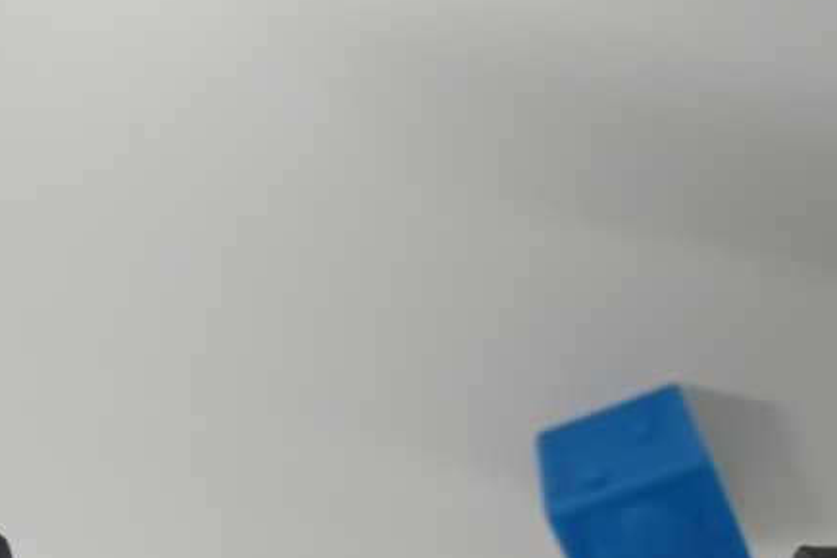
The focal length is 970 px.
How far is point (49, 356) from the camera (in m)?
0.35
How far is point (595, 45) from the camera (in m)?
0.31
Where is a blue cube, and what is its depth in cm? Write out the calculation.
Pixel: (639, 510)
Opposite edges: (562, 545), (719, 484)
Span in pixels = sqrt((719 - 562)^2 + (545 - 484)^2) = 168 px
Actual span ≈ 5.3 cm
Depth = focal length * actual span / span in pixels = 970 * 5.3 / 168 = 30.6 cm
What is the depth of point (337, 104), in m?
0.32
